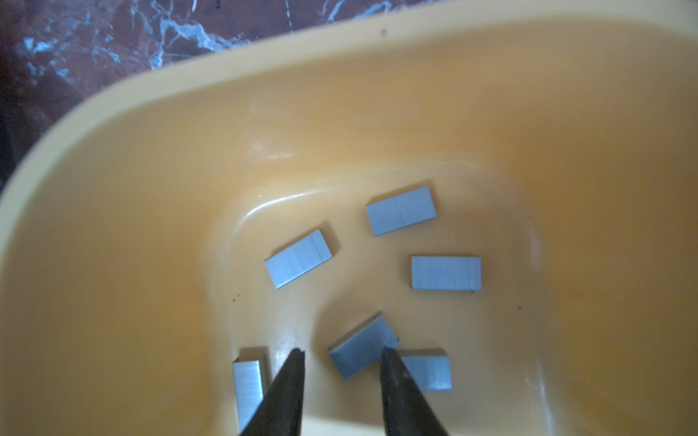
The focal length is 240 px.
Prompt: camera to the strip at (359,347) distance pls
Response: about 0.101 metres

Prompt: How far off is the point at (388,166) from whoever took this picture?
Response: about 0.101 metres

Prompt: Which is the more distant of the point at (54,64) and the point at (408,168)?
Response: the point at (54,64)

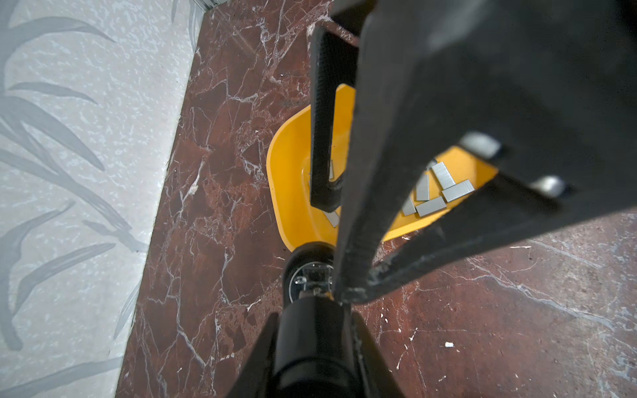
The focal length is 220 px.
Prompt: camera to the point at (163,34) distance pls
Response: about 0.521 metres

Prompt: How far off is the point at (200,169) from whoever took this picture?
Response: about 0.434 metres

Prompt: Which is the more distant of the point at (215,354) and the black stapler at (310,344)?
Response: the point at (215,354)

